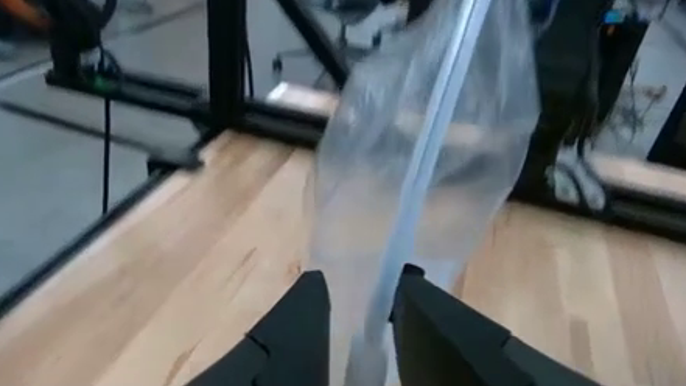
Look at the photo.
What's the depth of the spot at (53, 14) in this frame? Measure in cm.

About 61.5 centimeters

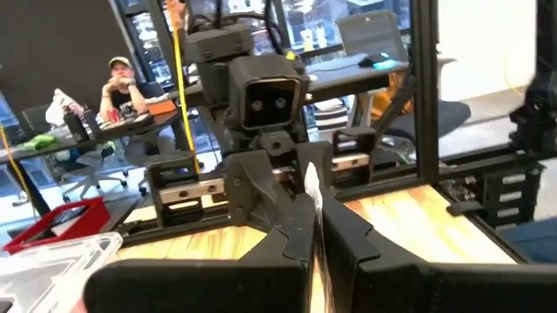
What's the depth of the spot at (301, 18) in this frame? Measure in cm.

About 314.4 centimeters

